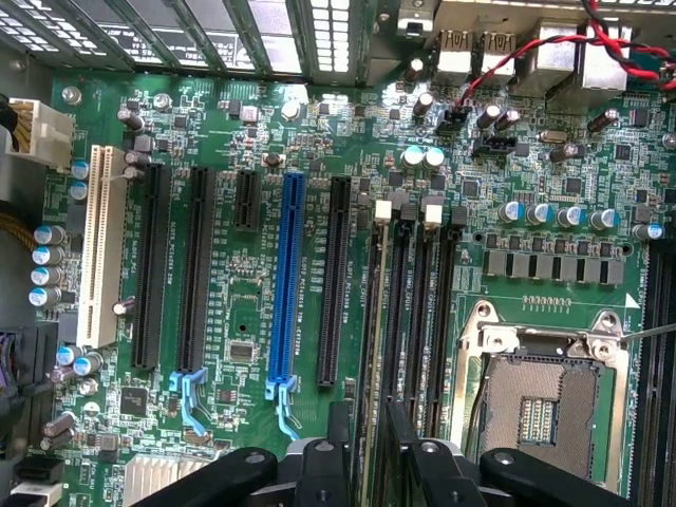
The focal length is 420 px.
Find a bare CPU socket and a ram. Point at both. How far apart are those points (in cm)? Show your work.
Bare CPU socket: at (549, 407), depth: about 18.5 cm
Ram: at (371, 316), depth: about 18.7 cm
Offset in the image plane: about 9.0 cm
Depth offset = 18.7 - 18.5 = 0.2 cm
Distance = sqrt(offset in the image plane^2 + depth offset^2) = sqrt(9.0^2 + 0.2^2) = 9.0 cm
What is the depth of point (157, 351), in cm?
18.8
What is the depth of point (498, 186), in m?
0.187
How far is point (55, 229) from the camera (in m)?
0.185
